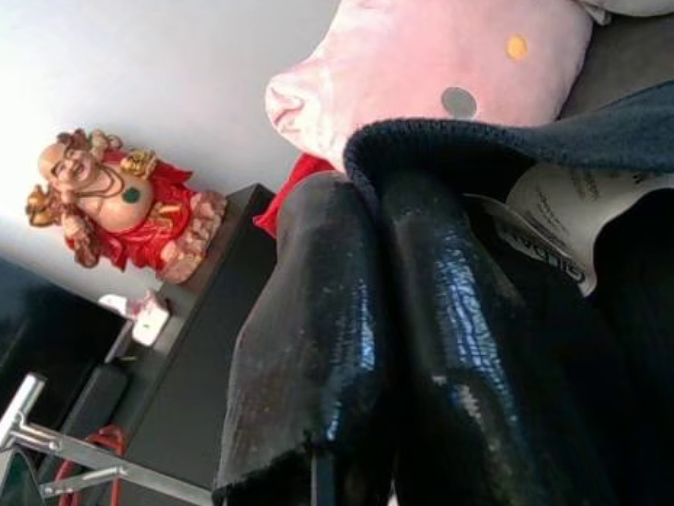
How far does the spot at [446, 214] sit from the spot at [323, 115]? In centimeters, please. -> About 57.0 centimeters apart.
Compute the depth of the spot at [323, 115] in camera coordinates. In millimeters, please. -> The camera is 625 millimeters from the spot at [323, 115].
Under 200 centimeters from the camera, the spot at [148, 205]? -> yes
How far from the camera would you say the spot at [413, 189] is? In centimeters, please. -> Estimated at 7.9 centimeters.
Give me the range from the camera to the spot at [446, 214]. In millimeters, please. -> About 73 millimeters.
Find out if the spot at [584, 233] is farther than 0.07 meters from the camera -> yes
